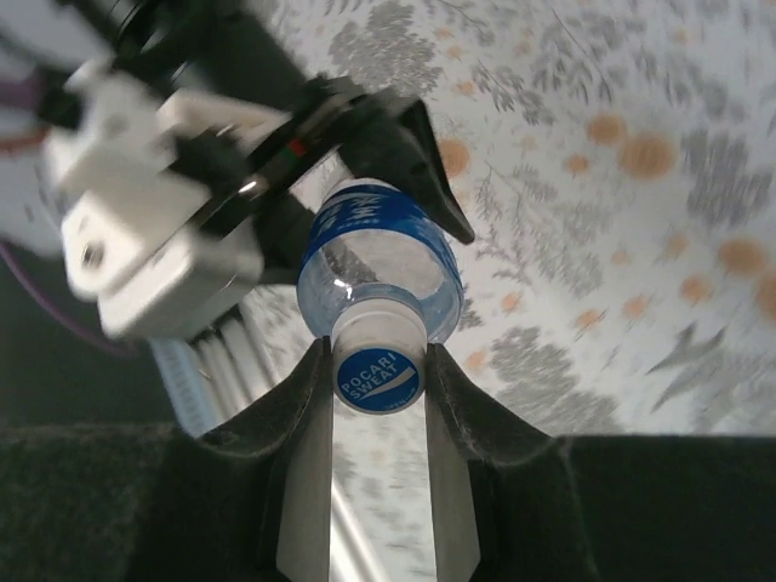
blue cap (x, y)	(377, 378)
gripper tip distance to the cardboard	Not visible
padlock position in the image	Not in view
